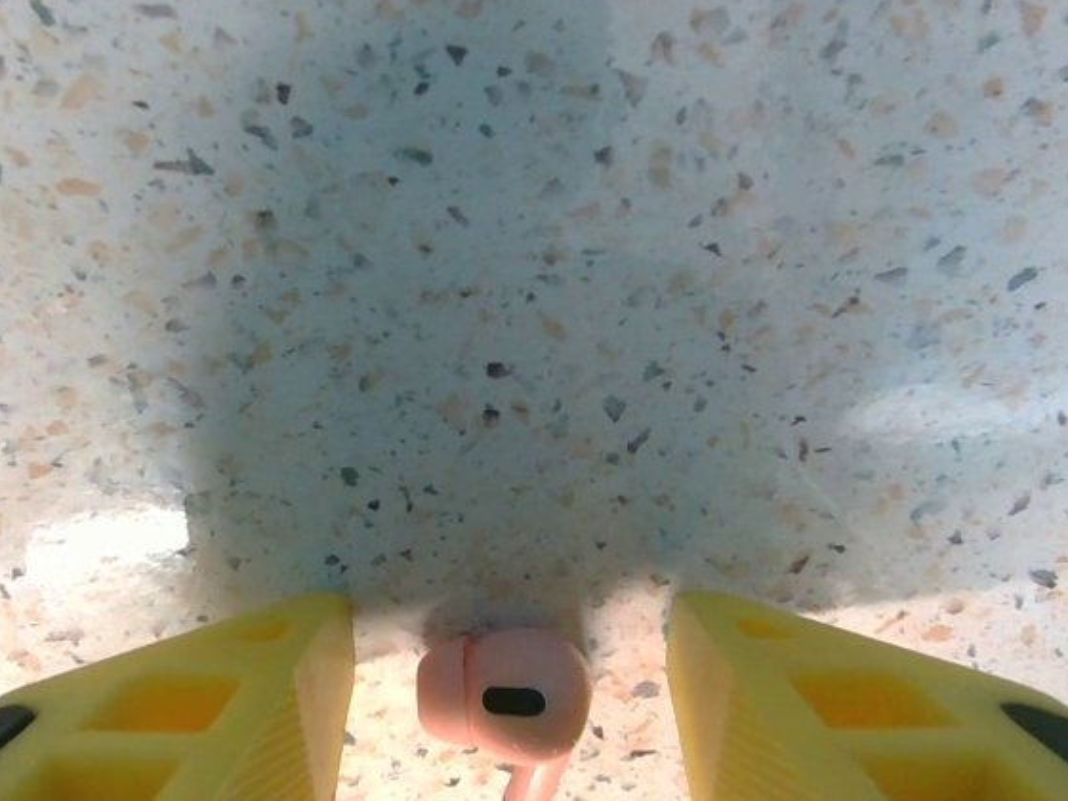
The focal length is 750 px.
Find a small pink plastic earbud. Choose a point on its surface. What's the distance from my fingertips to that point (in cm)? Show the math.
Where the fingertips would meet: at (509, 628), depth: about 9.3 cm
Small pink plastic earbud: at (506, 695), depth: about 8.6 cm
Ahead = object depth - fingertip depth = 8.6 - 9.3 = -0.7 cm
Right of the fingertips: about 0.0 cm
Down from the fingertips: about 0.5 cm
Straight-line distance = sqrt(ahead^2 + right^2 + down^2) = sqrt((-0.7)^2 + 0.0^2 + 0.5^2) = 0.9 cm
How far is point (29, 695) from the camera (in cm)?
6.6
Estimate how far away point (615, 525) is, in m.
0.090
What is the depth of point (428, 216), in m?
0.076
